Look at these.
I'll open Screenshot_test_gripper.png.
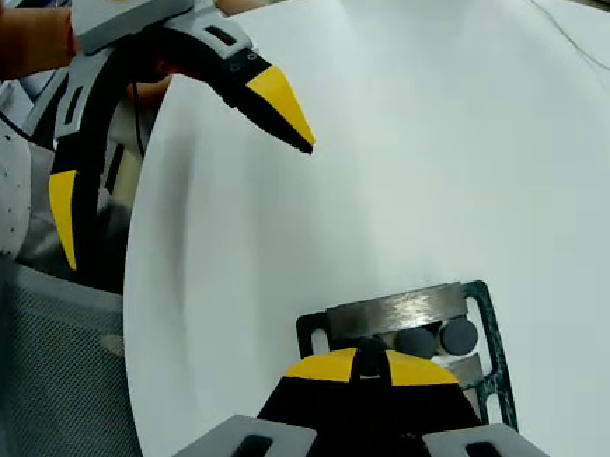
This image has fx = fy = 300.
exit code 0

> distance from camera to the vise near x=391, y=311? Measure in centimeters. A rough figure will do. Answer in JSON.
{"answer_cm": 16}
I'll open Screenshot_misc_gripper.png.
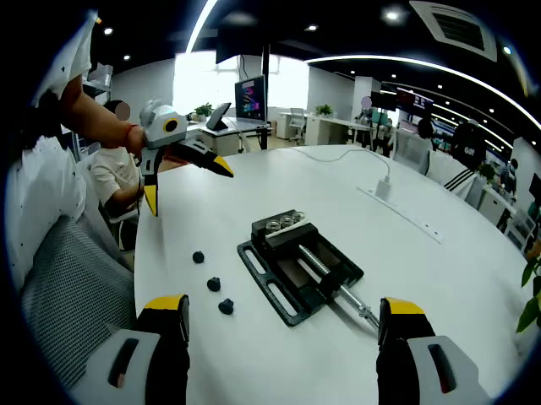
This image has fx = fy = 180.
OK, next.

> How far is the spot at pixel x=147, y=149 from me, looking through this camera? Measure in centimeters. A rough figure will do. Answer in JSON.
{"answer_cm": 24}
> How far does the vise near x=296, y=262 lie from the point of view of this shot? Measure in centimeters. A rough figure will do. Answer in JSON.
{"answer_cm": 23}
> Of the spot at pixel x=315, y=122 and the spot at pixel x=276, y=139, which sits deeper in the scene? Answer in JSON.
{"answer": "spot at pixel x=276, y=139"}
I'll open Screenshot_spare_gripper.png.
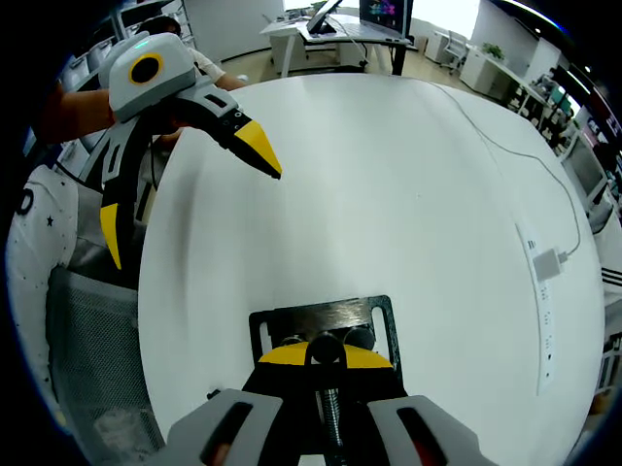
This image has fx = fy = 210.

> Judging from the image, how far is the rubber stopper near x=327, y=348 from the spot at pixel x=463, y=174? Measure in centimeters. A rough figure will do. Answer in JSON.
{"answer_cm": 31}
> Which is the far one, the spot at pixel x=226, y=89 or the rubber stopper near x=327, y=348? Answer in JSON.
{"answer": "spot at pixel x=226, y=89"}
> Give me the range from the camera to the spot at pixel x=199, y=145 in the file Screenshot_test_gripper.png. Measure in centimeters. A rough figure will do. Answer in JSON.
{"answer_cm": 31}
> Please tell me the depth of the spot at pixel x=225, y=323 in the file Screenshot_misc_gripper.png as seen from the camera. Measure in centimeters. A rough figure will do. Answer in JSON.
{"answer_cm": 18}
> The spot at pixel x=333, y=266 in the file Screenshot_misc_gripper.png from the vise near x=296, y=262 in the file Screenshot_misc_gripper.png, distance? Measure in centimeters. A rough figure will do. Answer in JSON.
{"answer_cm": 5}
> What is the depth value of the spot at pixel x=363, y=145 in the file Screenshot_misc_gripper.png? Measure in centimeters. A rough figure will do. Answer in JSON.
{"answer_cm": 344}
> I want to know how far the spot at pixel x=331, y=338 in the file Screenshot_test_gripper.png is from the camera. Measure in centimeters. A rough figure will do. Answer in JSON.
{"answer_cm": 16}
